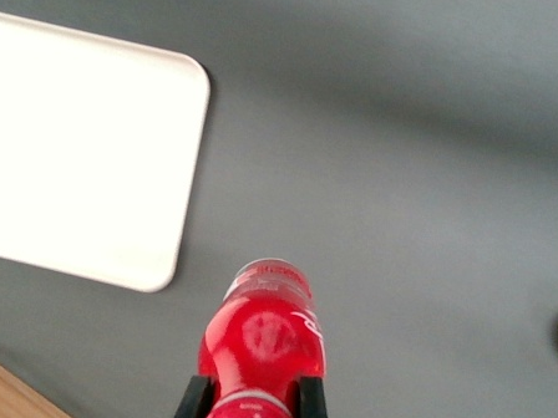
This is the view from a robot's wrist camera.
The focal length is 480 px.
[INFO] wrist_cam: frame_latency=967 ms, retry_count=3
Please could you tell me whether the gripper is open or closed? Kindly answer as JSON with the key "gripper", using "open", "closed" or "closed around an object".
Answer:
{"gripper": "closed around an object"}
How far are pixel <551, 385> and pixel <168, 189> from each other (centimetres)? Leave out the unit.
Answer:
49.5
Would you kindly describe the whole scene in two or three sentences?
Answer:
A red bottle with some white lettering is at the bottom of the view, between two dark gripper fingers. A white, rounded rectangular object lies on a grey surface at the upper left. A bit of something wood-coloured shows in the lower left corner, and a dark spot sits at the right edge.
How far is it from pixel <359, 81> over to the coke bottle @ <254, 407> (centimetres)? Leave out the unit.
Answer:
44.8
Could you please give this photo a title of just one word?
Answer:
Grasp
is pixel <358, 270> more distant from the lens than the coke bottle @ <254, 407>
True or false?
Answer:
true
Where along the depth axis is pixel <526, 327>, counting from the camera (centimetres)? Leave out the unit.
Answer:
53.8
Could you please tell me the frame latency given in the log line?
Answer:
967 ms
